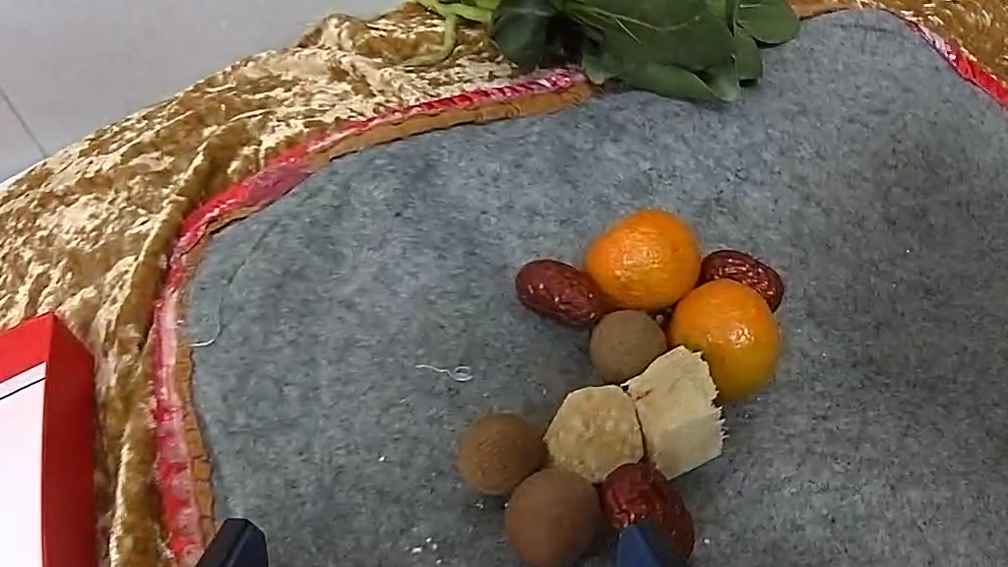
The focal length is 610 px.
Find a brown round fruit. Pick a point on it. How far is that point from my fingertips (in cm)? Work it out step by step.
Where the fingertips would meet: pixel (440, 524), depth ~ 13.1 cm
Brown round fruit: pixel (550, 515), depth ~ 13.8 cm
Ahead = object depth - fingertip depth = 13.8 - 13.1 = 0.7 cm
Right of the fingertips ~ 2.6 cm
Down from the fingertips ~ 0.0 cm
Total distance = sqrt(ahead**2 + right**2 + down**2) = sqrt(0.7**2 + 2.6**2 + 0.0**2) = 2.7 cm
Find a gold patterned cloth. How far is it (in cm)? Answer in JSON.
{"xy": [80, 235], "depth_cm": 24.5}
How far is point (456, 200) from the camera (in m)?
0.208
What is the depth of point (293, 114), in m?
0.246
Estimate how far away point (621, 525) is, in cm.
13.5
